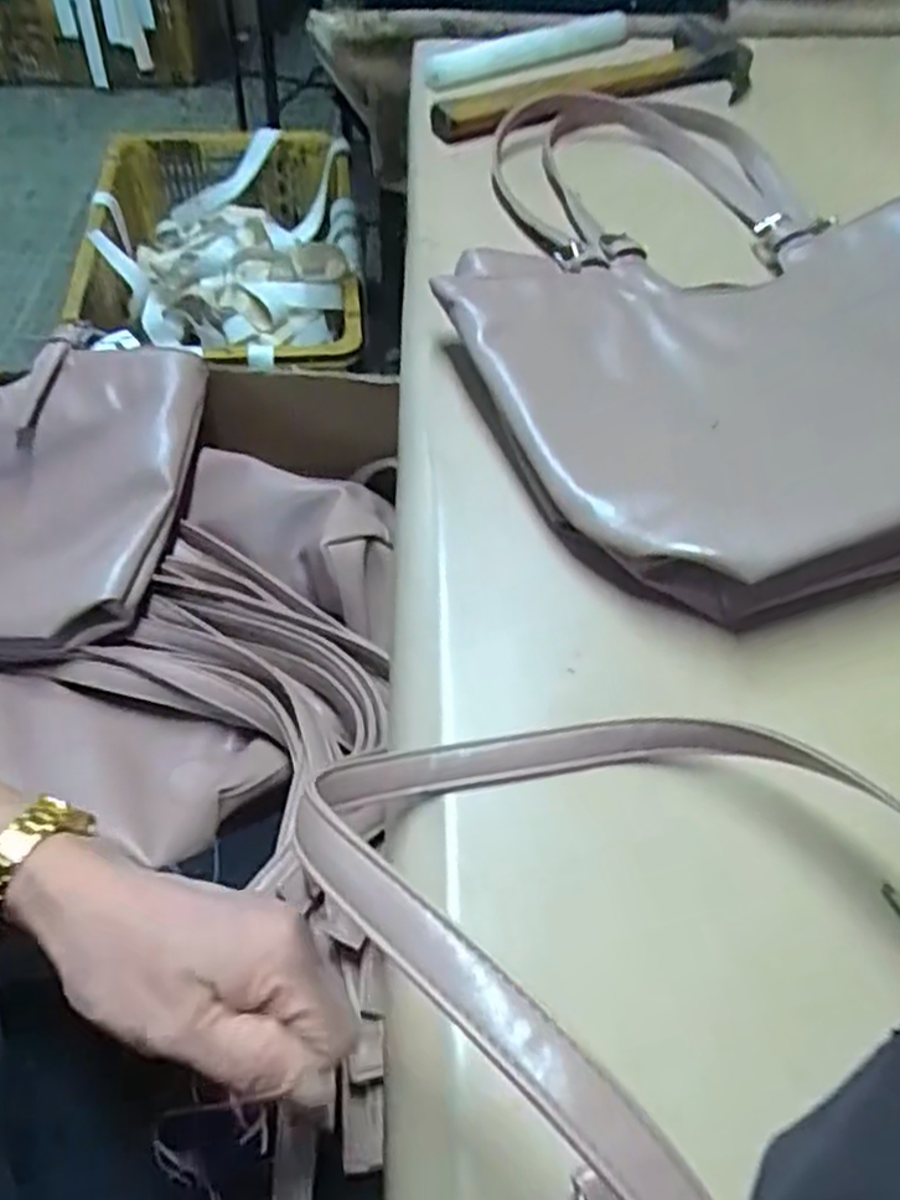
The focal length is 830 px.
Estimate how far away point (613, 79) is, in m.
0.74
